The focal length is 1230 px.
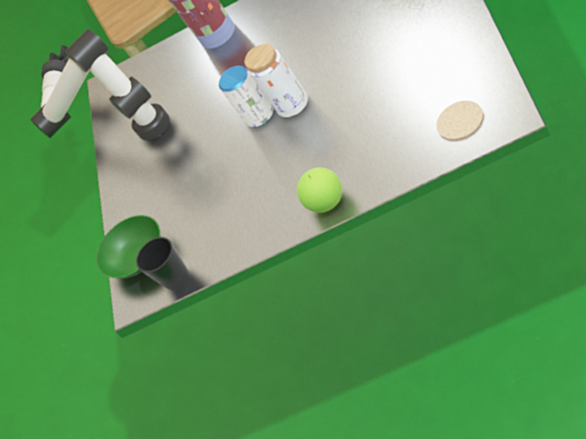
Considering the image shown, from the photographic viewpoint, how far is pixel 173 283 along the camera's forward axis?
7.588ft

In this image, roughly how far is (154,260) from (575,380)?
37.42 inches

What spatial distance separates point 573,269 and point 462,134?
2.288 feet

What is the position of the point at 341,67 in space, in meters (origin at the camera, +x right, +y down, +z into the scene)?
(0.099, -0.309, 2.484)

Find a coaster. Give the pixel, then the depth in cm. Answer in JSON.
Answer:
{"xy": [460, 120], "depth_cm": 225.0}

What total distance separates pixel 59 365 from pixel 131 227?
101.6 centimetres

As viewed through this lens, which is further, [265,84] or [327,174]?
[265,84]

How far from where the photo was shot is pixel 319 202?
2224 millimetres

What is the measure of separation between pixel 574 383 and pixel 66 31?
2.383 m

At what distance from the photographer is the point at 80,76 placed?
8.320ft

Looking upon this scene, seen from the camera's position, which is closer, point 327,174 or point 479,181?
point 327,174

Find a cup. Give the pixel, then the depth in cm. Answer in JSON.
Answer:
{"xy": [162, 263], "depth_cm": 234.9}

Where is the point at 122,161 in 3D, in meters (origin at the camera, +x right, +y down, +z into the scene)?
(-0.366, -0.124, 2.624)

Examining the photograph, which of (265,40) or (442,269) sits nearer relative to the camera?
(265,40)

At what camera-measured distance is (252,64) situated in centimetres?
236.9

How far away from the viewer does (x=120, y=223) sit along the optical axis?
2451mm

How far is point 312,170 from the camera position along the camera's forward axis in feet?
7.368

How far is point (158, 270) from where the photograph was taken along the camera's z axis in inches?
89.18

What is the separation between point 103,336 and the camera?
332.8 centimetres
